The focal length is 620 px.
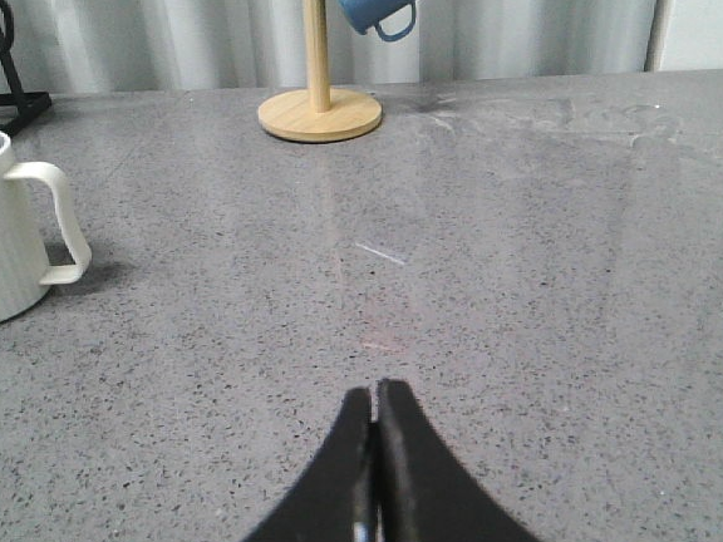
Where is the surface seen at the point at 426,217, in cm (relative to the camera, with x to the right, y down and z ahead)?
(4.8, -4.0, 46.0)

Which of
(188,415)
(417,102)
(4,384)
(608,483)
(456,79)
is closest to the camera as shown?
(608,483)

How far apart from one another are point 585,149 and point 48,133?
53.0 centimetres

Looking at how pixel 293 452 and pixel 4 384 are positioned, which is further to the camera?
pixel 4 384

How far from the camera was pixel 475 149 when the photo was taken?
1.852 ft

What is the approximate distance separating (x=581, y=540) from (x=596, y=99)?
539mm

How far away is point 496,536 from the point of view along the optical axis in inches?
2.65

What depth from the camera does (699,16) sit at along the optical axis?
707mm

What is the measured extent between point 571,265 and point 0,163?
34.0 cm

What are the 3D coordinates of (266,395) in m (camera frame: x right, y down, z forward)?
(-0.047, 0.062, 0.311)

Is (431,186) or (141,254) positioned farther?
(431,186)

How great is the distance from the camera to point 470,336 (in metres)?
0.34

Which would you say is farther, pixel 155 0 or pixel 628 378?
pixel 155 0

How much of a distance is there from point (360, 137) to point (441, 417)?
370mm

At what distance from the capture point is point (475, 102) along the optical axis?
675 mm

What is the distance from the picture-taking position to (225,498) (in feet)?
0.86

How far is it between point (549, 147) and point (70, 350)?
1.398ft

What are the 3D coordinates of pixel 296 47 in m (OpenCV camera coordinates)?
(-0.075, -0.261, 0.722)

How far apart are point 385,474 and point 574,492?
7.81 inches

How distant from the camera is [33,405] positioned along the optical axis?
1.026 feet

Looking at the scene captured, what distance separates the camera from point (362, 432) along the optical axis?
0.09 meters

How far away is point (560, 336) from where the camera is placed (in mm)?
339

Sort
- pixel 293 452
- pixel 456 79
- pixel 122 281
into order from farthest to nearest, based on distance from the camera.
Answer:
pixel 456 79 > pixel 122 281 > pixel 293 452
